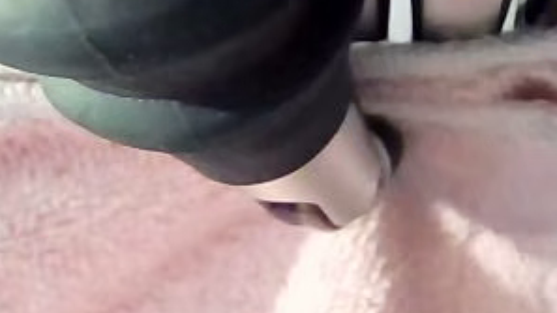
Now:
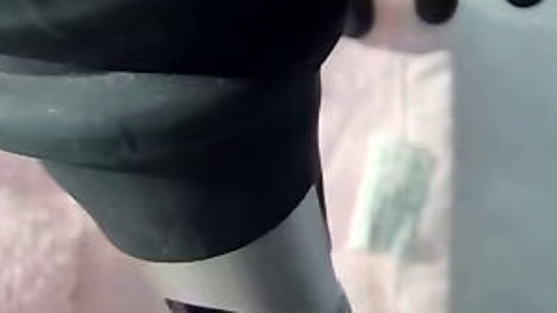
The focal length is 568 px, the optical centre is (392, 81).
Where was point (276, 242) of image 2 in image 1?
on the gripper
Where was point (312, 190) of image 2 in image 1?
on the gripper
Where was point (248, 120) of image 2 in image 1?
on the gripper
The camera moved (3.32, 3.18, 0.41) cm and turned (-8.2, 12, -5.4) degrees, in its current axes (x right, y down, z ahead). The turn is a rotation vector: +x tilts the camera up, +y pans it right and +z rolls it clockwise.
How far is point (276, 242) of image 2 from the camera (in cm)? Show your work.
Same point in image 1: it moves with the camera, so can't triangulate
Estimated depth: about 7.4 cm
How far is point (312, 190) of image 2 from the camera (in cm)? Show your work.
Same point in image 1: it moves with the camera, so can't triangulate
Estimated depth: about 7.8 cm
